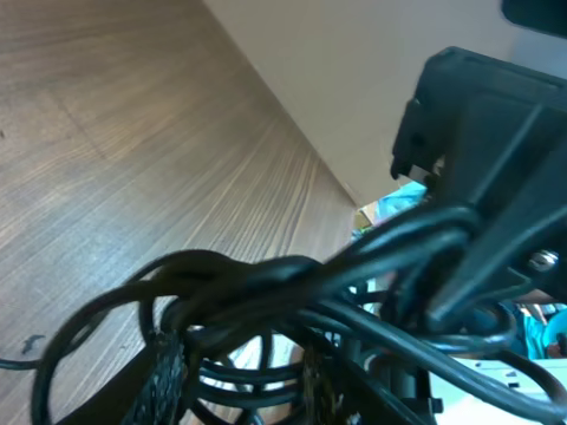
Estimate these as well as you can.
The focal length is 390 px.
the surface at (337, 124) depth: 0.819m.
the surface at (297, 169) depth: 0.750m.
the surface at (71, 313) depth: 0.301m.
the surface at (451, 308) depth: 0.104m.
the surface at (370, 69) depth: 0.743m.
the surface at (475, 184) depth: 0.117m.
